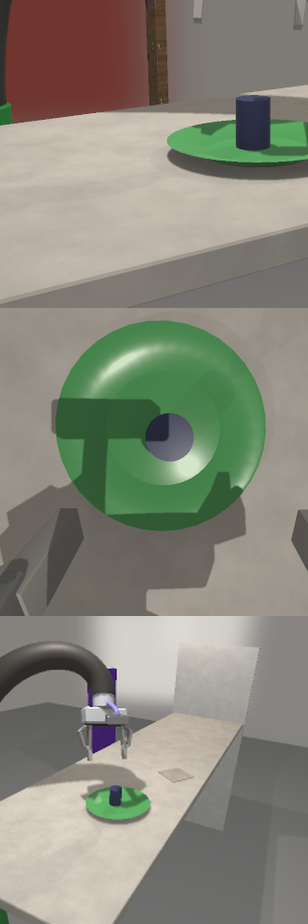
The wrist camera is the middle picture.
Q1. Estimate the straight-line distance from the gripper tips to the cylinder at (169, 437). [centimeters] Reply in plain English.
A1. Straight-line range from the fingertips to the cylinder at (169, 437): 9.0 cm.

